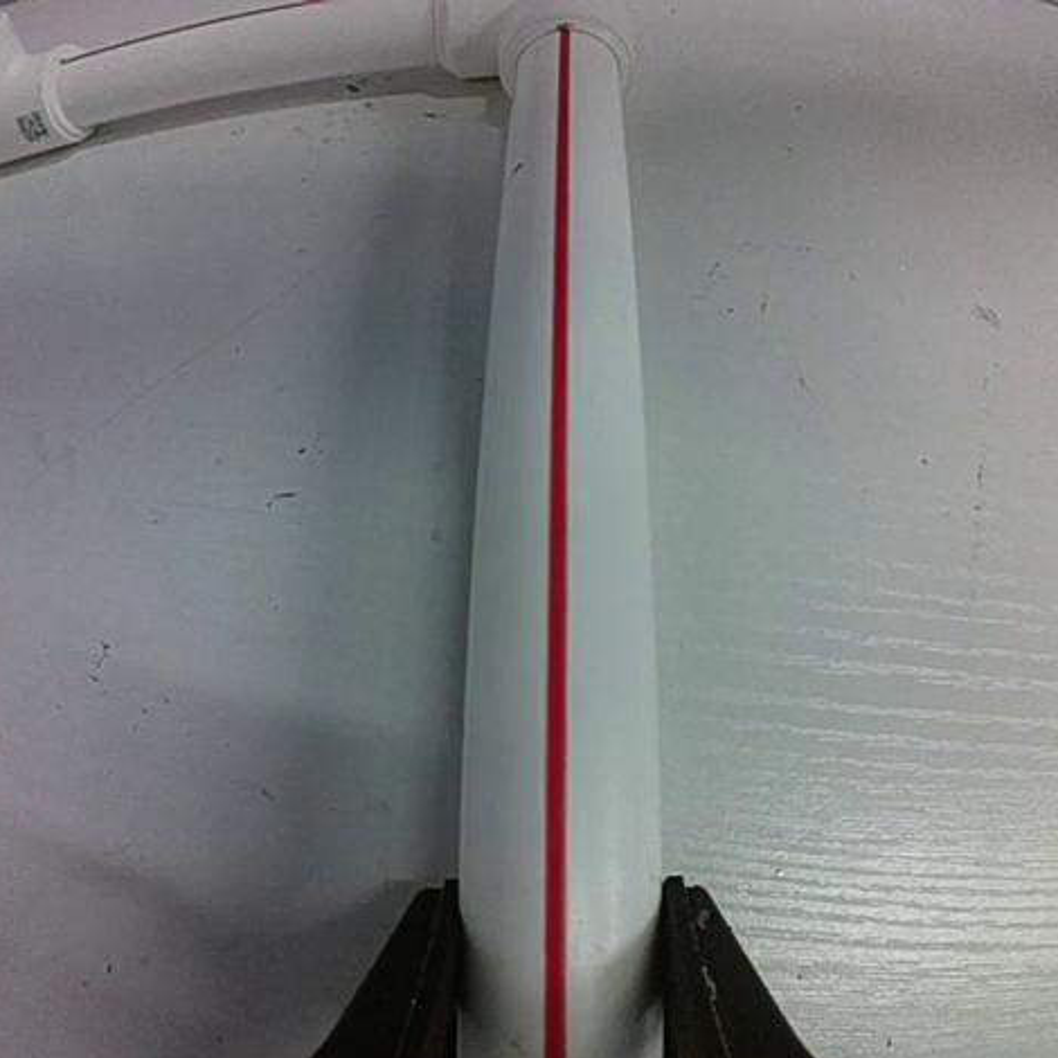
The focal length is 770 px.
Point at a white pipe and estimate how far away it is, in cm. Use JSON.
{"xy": [507, 811], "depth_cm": 8.5}
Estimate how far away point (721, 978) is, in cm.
6.5
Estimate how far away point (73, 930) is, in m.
0.096
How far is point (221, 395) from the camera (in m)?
0.143
